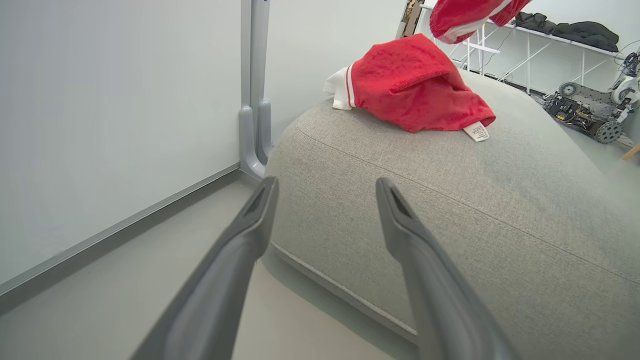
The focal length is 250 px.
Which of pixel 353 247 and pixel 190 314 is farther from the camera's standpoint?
pixel 353 247

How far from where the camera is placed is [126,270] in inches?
17.84

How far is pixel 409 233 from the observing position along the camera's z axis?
80 mm

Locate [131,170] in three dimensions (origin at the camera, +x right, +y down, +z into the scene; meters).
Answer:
(-0.342, -0.003, 0.431)

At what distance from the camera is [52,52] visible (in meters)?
0.279

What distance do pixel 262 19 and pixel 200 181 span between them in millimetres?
403

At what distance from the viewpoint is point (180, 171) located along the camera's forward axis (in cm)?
52.4

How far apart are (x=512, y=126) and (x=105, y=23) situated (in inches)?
26.02

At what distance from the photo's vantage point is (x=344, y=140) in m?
0.341

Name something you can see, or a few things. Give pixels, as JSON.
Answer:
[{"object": "held garment", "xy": [465, 17]}]

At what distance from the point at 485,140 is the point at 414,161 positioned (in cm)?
13.9

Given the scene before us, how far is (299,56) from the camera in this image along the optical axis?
2.295 feet

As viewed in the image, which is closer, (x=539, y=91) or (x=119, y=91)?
(x=119, y=91)

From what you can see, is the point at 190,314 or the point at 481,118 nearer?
the point at 190,314

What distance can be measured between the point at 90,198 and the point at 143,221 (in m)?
0.176

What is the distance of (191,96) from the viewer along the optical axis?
0.472m

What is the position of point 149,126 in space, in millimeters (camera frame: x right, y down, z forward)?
(-305, -80, 427)

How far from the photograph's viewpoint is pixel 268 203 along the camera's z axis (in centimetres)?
9.1
